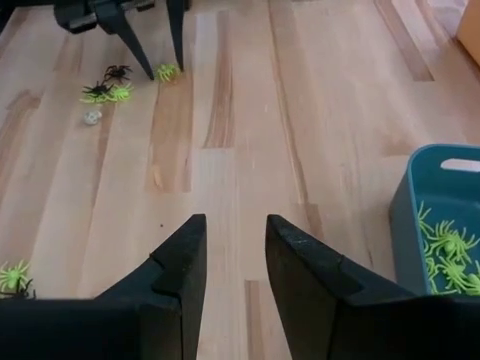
### Of the lime green spider at pixel (12, 276) or the small black spider at pixel (117, 71), which one would someone be wrong to call the one on the right in this photo?
(1) the small black spider
(2) the lime green spider
(2) the lime green spider

### If the wrist camera were aimed at the lime green spider at pixel (12, 276), which way should it pan to aim at the small black spider at pixel (117, 71), right or left?
(1) right
(2) left
(1) right

### If this were one lens of a stereo pair, which would show the larger disparity between left and right images: the lime green spider at pixel (12, 276) or the small black spider at pixel (117, 71)?
(1) the small black spider
(2) the lime green spider
(2) the lime green spider

